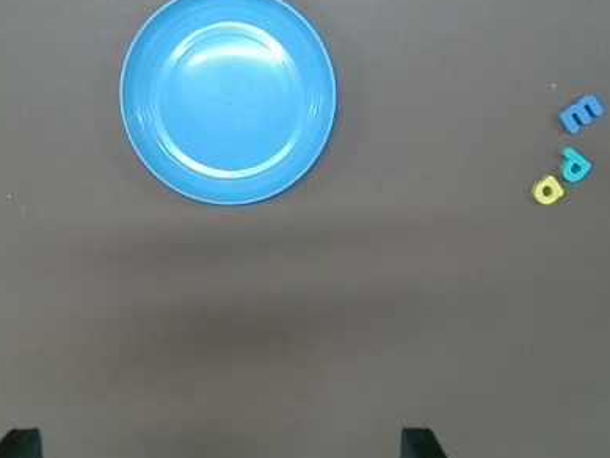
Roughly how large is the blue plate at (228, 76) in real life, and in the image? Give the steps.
Real span ≈ 19.8 cm
Edge pixels: (151, 18), (305, 172)
Span in the image = √((305 - 151)² + (172 - 18)²) = 218 px
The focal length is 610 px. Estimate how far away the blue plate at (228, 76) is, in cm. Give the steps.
Depth = focal length × real span / span in the image = 610 × 19.8 / 218 = 55.4 cm
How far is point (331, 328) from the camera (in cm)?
62.1
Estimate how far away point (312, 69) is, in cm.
55.6
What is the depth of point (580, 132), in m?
0.584
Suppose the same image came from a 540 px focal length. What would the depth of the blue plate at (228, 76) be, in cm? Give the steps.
Depth = focal length × real span / span in the image = 540 × 19.8 / 218 = 49.0 cm
